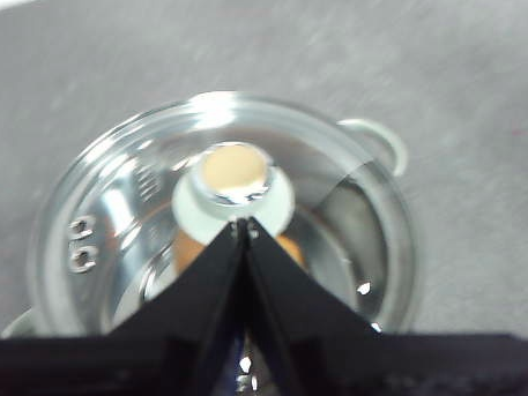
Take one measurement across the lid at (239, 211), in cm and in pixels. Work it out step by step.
Actual span ≈ 23.8 cm
Edge pixels: (41, 215), (405, 209)
Span in pixels = √((405 − 41)² + (215 − 209)²) = 364 px
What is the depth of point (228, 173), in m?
0.293
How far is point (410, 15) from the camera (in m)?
0.736
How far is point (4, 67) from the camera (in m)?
0.651
